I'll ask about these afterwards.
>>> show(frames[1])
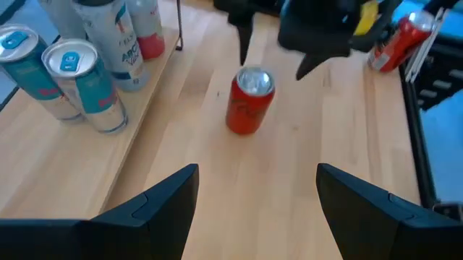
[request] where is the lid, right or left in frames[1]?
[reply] Left.
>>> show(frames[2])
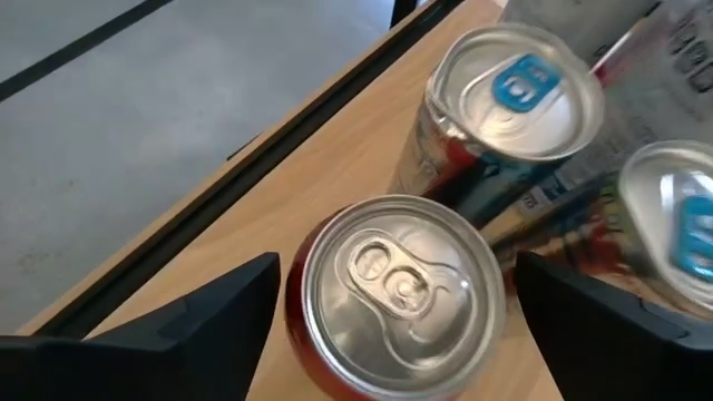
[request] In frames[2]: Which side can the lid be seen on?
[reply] Right.
